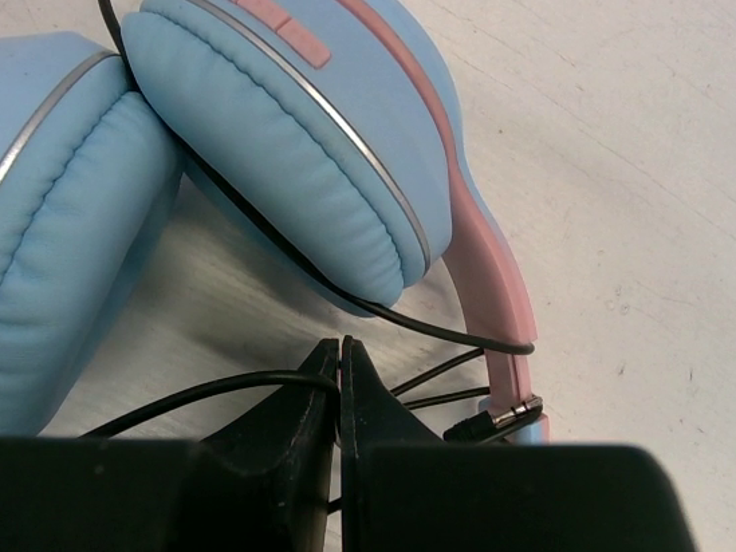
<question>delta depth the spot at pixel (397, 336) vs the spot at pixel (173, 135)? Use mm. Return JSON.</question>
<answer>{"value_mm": 69}</answer>
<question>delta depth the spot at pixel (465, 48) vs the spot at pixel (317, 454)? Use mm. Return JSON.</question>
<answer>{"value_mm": 117}</answer>
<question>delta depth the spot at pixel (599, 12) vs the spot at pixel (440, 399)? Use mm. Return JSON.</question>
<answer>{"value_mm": 29}</answer>
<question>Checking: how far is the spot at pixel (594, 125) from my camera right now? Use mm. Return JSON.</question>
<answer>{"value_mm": 197}</answer>
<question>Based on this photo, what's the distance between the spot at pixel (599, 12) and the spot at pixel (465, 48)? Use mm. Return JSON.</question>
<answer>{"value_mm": 59}</answer>
